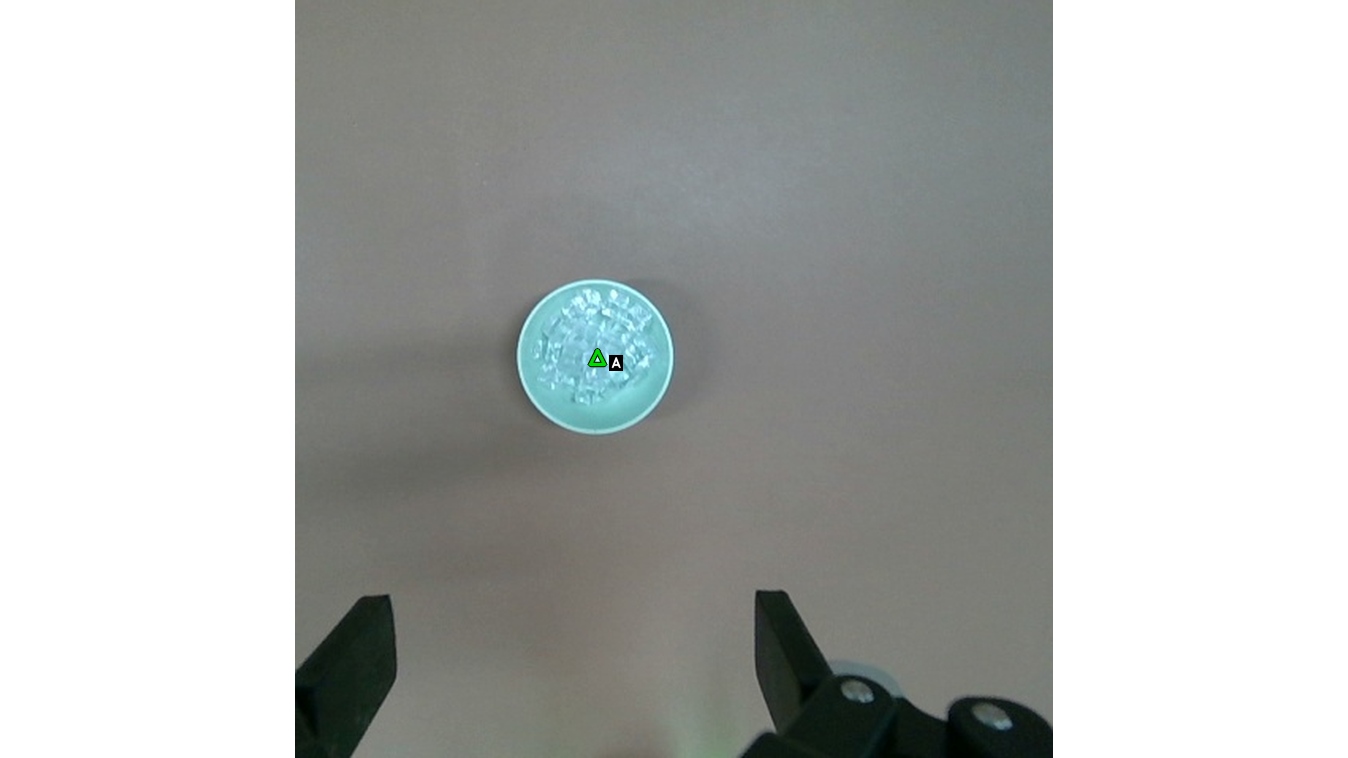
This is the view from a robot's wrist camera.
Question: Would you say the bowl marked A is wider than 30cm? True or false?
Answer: false

